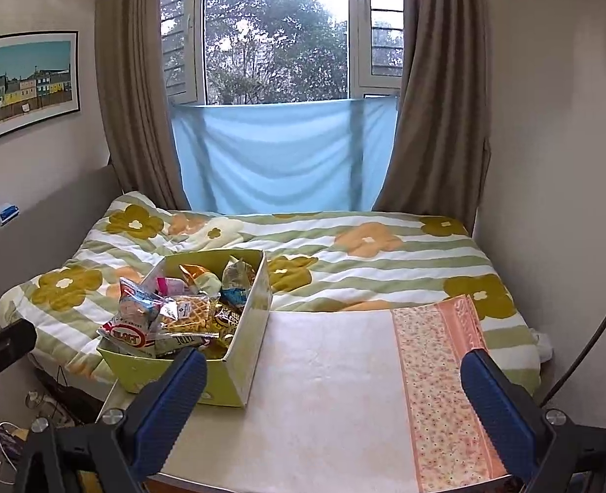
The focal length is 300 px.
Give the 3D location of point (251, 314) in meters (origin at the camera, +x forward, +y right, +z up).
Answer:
(0.498, -0.088, -0.114)

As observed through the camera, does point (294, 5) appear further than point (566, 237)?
Yes

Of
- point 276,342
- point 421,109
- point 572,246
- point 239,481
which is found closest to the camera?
point 239,481

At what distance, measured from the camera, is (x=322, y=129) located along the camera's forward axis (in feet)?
5.404

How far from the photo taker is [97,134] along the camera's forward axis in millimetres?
1461

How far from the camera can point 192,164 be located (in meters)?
1.760

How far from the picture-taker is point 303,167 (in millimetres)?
1749

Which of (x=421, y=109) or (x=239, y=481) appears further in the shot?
(x=421, y=109)

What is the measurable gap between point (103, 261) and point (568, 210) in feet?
5.825

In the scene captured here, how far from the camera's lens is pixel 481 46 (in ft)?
3.792

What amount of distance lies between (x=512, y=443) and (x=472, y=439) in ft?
1.318

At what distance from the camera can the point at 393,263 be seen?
3.713 ft

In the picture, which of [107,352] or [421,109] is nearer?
[107,352]

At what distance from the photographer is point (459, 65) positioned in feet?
4.008

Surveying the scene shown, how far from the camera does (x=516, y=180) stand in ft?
3.546

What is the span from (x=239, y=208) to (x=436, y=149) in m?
1.202

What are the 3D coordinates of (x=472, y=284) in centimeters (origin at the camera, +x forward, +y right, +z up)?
(94.8, 60.0, -12.8)

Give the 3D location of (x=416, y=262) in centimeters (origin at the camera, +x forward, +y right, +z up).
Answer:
(112.2, 44.3, -6.1)

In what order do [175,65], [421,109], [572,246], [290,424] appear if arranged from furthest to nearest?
[175,65]
[421,109]
[572,246]
[290,424]

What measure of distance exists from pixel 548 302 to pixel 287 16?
191.8 centimetres

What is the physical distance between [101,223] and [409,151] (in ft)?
5.306

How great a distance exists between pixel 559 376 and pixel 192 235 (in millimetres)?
1650

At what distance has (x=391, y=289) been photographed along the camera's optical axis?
3.253 feet
